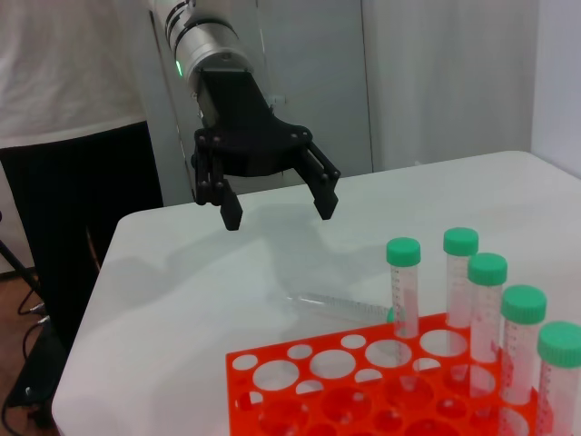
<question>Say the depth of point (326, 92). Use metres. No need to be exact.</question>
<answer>2.02</answer>
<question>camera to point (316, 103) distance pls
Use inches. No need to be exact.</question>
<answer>80</answer>
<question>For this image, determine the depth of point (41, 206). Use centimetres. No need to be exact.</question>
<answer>106</answer>
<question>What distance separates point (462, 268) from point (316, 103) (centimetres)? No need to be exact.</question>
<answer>175</answer>
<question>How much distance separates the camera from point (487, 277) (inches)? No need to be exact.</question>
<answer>12</answer>
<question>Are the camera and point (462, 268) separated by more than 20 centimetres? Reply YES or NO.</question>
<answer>YES</answer>
